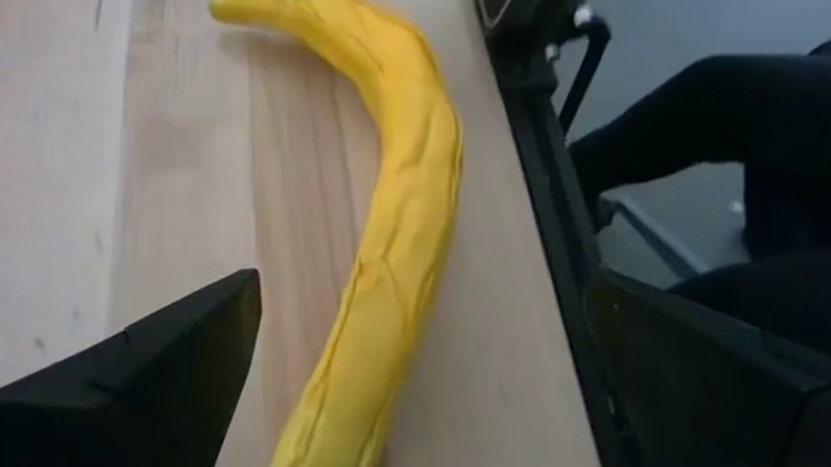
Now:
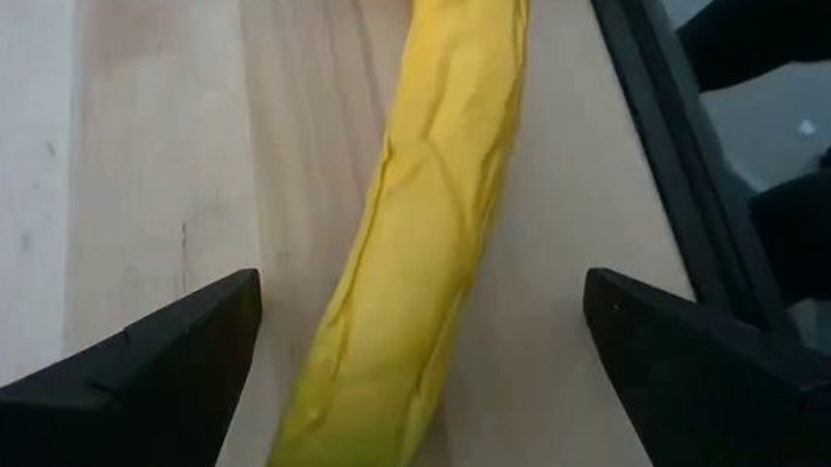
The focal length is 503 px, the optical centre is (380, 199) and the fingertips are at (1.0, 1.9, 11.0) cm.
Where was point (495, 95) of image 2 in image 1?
[433, 232]
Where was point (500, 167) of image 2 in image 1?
[434, 283]
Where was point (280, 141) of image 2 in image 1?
[278, 243]
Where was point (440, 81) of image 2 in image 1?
[396, 220]
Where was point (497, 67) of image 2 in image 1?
[435, 214]
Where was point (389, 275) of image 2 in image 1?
[354, 354]
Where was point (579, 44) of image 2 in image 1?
[504, 177]
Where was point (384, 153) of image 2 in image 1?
[356, 268]
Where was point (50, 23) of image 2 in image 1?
[100, 140]
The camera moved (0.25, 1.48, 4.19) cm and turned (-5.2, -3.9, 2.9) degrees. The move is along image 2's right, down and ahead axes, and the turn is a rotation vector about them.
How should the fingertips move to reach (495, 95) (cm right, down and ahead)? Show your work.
In image 1: (433, 232)
Lens distortion: small
Without the rotation = (433, 232) rotated by (5.2, 3.9, -2.9) degrees = (468, 183)
Shift in y = 183 - 95 = 88 px
Pixels from centre = 183 - 199 = -16 px
Depth = (focal length * move down - pixels from centre * move ahead) / shift = (503 * 1.48 - (-16) * 4.19) / 88 = (744.44 - (-67.04)) / 88 = 811.48 / 88 = 9.2 cm
Right of the camera = (x - centre x) * depth / focal length = (495 - 380) * 9.2 / 503 = 2.1 cm
Down from the camera = (y - centre y) * depth / focal length = (95 - 199) * 9.2 / 503 = -1.9 cm
From the fingertips = (right, down, depth) - fingertips = (2.1, -1.9, 9.2) - (1.0, 1.9, 11.0) = (1.1, -3.8, -1.8) cm
Would closing now pinch that exact spot? no
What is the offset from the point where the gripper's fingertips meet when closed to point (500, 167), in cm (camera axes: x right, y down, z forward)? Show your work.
In image 1: (434, 283)
Lens distortion: small
Without the rotation = (434, 283) rotated by (5.2, 3.9, -2.9) degrees = (471, 234)
Shift in y = 234 - 167 = 67 px
Pixels from centre = 234 - 199 = 35 px
Depth = (focal length * move down - pixels from centre * move ahead) / shift = (503 * 1.48 - 35 * 4.19) / 67 = (744.44 - 146.65) / 67 = 597.79 / 67 = 8.9 cm
Right of the camera = (x - centre x) * depth / focal length = (500 - 380) * 8.9 / 503 = 2.1 cm
Down from the camera = (y - centre y) * depth / focal length = (167 - 199) * 8.9 / 503 = -0.6 cm
From the fingertips = (right, down, depth) - fingertips = (2.1, -0.6, 8.9) - (1.0, 1.9, 11.0) = (1.1, -2.5, -2.1) cm
Would closing now pinch that exact spot? no
